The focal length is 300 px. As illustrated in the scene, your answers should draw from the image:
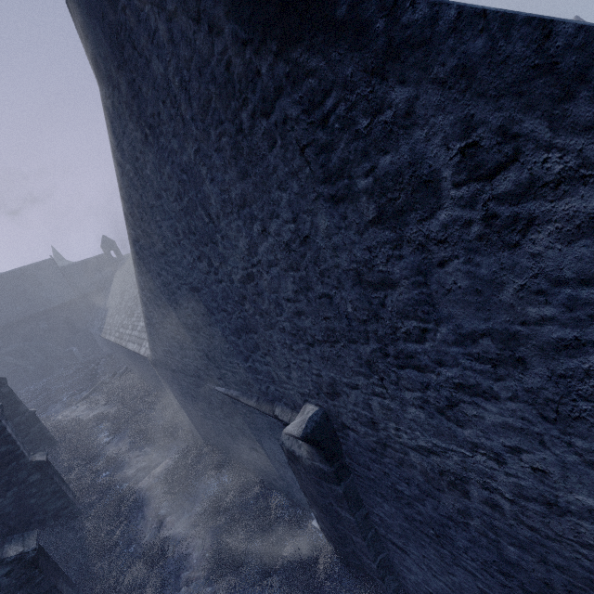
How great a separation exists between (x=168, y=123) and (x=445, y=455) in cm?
431

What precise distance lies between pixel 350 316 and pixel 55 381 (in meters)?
36.0

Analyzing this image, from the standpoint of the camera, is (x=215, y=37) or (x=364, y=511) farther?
(x=364, y=511)

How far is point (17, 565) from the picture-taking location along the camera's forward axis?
4770 millimetres

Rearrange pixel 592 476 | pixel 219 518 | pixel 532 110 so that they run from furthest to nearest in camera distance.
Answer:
pixel 219 518 → pixel 592 476 → pixel 532 110

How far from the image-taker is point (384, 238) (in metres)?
1.90

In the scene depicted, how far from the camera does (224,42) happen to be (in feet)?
7.22

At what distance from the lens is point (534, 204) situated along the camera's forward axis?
1.27 metres

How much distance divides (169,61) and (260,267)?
2139 mm

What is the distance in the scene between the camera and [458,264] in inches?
63.7

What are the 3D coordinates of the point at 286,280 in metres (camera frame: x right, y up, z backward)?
(-0.11, 0.16, -2.98)

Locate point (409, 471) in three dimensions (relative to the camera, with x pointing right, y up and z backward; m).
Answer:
(1.08, -1.66, -2.83)

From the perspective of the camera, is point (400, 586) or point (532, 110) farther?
point (400, 586)

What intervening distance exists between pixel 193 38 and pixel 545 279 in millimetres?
3047

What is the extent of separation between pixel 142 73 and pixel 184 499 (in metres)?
8.86

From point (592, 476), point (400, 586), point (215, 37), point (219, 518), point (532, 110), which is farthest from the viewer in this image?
point (219, 518)

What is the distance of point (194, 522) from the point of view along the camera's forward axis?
694 centimetres

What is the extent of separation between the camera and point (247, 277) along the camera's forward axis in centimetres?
360

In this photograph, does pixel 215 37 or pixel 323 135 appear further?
pixel 215 37

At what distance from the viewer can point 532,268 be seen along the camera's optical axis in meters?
1.37

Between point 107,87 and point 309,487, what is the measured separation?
6.40 metres

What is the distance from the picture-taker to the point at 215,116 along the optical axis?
267 centimetres

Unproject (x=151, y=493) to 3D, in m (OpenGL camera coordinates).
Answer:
(-4.14, -5.60, -8.47)
